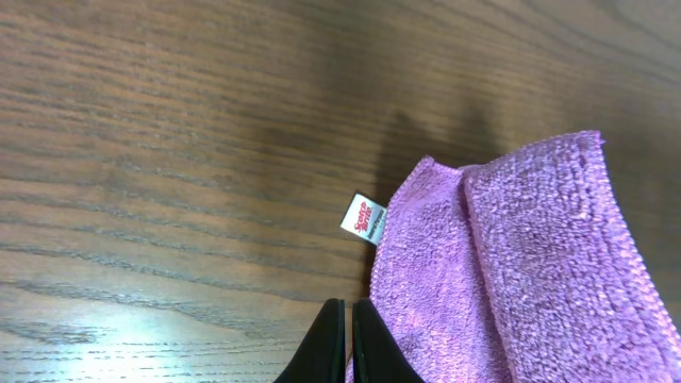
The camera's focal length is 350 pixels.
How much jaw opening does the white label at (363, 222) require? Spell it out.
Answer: two centimetres
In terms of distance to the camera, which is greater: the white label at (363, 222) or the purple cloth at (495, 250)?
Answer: the white label
